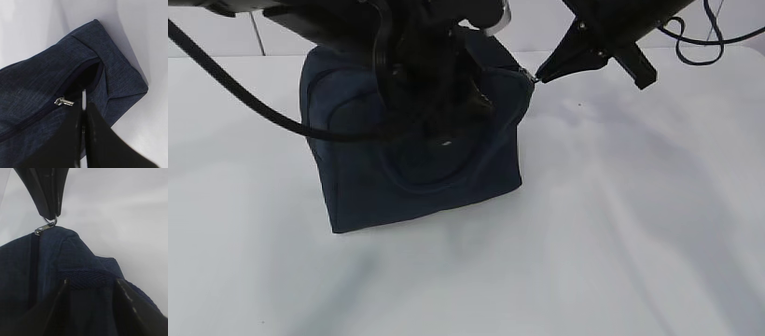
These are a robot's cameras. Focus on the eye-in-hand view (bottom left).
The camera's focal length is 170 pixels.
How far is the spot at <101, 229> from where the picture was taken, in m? 0.331m.
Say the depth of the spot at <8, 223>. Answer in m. 0.436m.
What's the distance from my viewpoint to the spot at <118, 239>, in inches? 12.3in.
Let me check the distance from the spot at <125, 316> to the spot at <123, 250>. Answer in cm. 22.2cm.
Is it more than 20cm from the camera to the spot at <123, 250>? Yes.
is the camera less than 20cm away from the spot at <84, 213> No.
